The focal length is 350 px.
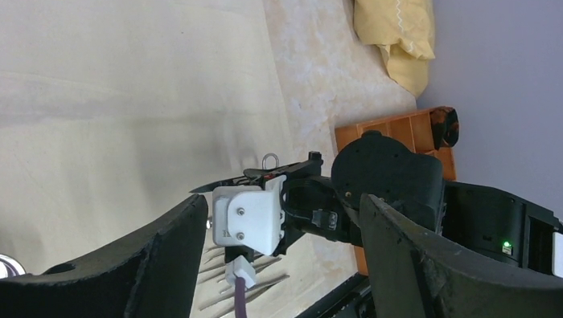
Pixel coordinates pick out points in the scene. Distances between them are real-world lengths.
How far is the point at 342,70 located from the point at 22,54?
1.524ft

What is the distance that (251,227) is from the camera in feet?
0.854

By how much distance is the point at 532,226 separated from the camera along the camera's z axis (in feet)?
0.836

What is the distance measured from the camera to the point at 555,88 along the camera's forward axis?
0.666 meters

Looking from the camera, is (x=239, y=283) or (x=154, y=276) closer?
(x=154, y=276)

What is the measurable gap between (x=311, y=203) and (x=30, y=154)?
0.836 ft

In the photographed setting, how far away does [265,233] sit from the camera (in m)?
0.263

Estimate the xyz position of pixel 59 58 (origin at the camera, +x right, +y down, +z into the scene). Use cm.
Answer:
(-21.0, -9.6, 32.5)

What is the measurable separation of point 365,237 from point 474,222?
0.535ft

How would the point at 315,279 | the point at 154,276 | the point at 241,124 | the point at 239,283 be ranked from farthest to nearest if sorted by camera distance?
1. the point at 315,279
2. the point at 241,124
3. the point at 239,283
4. the point at 154,276

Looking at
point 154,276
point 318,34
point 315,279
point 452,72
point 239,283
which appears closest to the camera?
point 154,276

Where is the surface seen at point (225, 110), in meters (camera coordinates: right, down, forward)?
(-0.072, -0.063, 0.446)

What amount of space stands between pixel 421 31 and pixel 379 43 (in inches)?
4.92

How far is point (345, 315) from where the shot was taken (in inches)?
22.76

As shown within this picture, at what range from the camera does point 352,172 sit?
237 millimetres

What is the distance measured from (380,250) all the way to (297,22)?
1.638 ft

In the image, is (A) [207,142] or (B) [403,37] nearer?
(A) [207,142]

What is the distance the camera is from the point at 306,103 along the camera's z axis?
0.549m

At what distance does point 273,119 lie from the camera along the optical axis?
19.65 inches

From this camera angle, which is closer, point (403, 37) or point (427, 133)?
point (403, 37)

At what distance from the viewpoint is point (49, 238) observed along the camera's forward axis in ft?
1.028

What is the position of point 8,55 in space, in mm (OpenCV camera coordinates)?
(-239, -90, 300)

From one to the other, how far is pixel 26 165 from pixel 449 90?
0.815m
